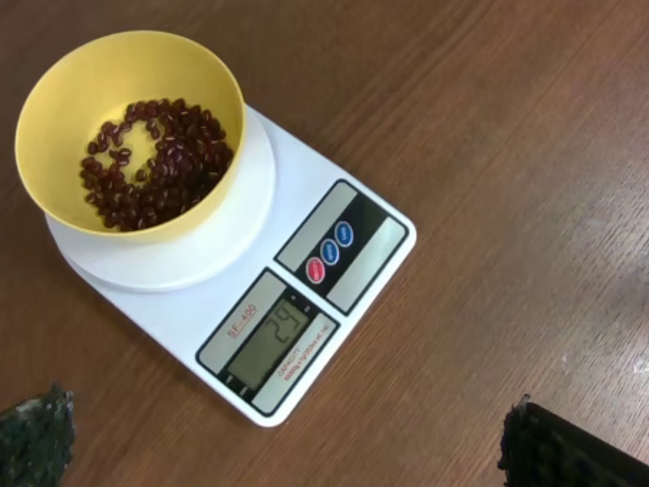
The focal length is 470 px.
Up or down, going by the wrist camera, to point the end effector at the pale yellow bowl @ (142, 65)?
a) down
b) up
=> b
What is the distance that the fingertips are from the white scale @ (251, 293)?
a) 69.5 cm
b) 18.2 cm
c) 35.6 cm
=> b
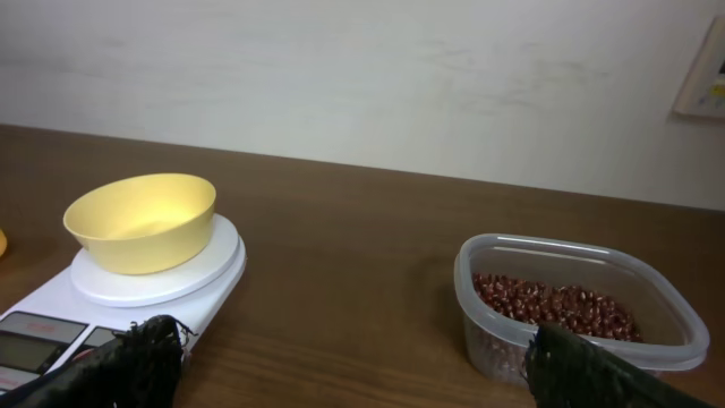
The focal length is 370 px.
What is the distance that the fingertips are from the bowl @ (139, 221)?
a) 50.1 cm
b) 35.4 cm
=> b
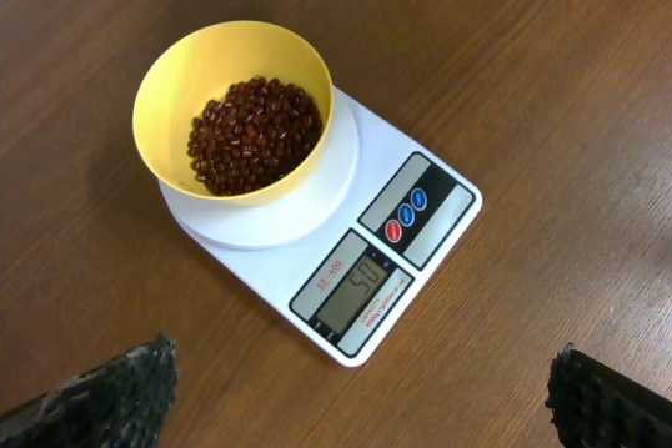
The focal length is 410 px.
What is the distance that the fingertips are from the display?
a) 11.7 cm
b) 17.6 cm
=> b
